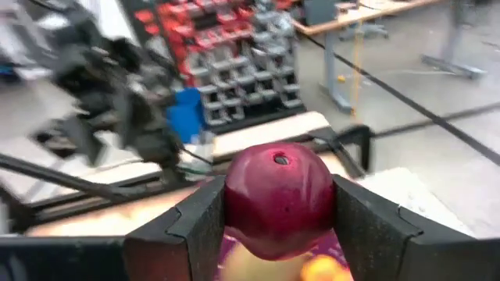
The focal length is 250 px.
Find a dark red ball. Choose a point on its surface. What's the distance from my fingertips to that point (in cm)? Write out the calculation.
Where the fingertips would meet: pixel (275, 183), depth ≈ 10.9 cm
Dark red ball: pixel (280, 188), depth ≈ 9.1 cm
Forward = object depth - fingertip depth = 9.1 - 10.9 = -1.8 cm
Right of the fingertips ≈ 0.0 cm
Down from the fingertips ≈ -0.1 cm
Straight-line distance = sqrt(forward^2 + right^2 + down^2) = sqrt((-1.8)^2 + 0.0^2 + (-0.1)^2) = 1.8 cm
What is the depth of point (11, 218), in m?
0.56
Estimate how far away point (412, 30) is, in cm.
372.9
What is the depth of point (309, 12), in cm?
187.9
